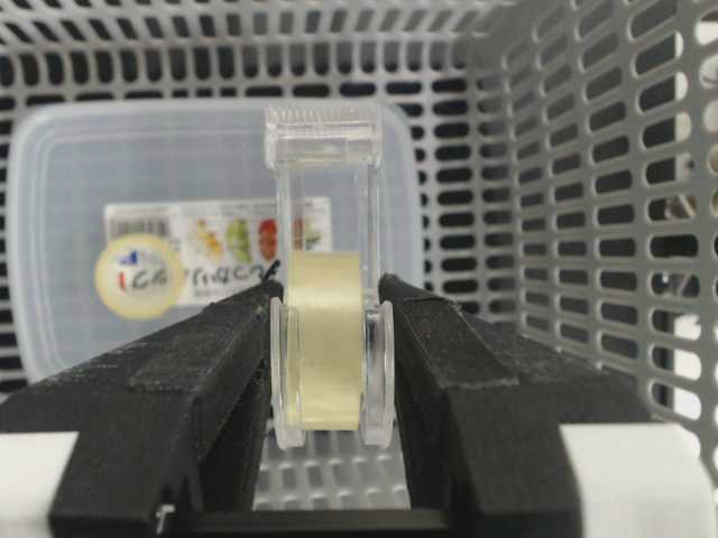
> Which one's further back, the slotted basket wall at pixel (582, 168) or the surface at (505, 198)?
the surface at (505, 198)
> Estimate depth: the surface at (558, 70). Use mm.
about 387 millimetres
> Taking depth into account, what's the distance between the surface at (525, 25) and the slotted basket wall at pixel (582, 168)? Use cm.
about 9.7 centimetres
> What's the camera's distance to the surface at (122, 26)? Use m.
about 0.412 metres
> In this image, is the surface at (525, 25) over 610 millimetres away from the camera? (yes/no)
no
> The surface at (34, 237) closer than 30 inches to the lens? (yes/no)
yes
